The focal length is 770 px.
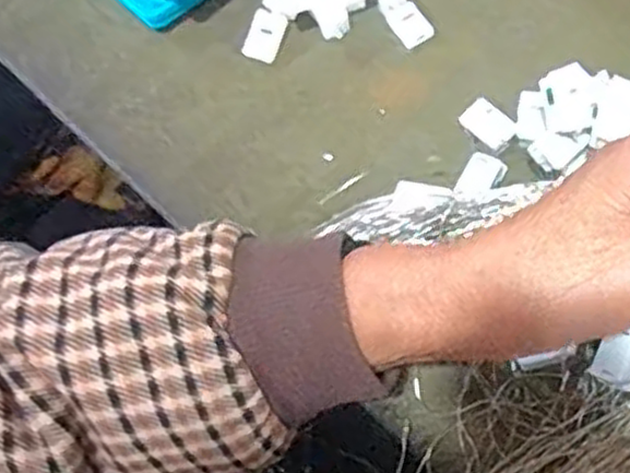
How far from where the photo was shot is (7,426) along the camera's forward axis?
27.8 centimetres

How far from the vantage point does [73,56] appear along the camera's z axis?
471 millimetres

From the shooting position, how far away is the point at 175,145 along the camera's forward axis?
16.91 inches

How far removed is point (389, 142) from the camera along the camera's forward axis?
40.1cm

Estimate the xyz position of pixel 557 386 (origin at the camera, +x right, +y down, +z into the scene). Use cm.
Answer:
(10.6, 6.6, 32.1)

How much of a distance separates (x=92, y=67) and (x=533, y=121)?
24.5 cm

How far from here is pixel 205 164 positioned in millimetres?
421

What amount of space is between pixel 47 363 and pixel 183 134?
191 millimetres

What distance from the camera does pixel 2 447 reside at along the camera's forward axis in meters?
0.278

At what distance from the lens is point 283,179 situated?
40.5 cm

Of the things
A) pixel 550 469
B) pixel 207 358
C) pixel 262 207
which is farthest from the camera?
pixel 262 207

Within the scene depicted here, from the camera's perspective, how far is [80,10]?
486 mm

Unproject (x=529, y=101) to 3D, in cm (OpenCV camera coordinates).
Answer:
(10.9, -6.9, 38.4)

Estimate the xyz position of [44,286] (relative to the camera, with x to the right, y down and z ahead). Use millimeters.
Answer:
(-87, 18, 279)

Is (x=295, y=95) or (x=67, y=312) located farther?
(x=295, y=95)

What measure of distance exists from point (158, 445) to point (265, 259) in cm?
7.2

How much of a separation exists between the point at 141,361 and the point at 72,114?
231mm

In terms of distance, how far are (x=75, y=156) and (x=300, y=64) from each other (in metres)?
0.394

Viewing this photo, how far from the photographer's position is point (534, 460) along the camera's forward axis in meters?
0.301

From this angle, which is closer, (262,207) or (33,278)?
(33,278)

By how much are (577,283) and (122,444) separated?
16.0 centimetres

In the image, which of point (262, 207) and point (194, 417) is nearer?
point (194, 417)

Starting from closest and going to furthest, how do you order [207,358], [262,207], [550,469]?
[207,358] < [550,469] < [262,207]
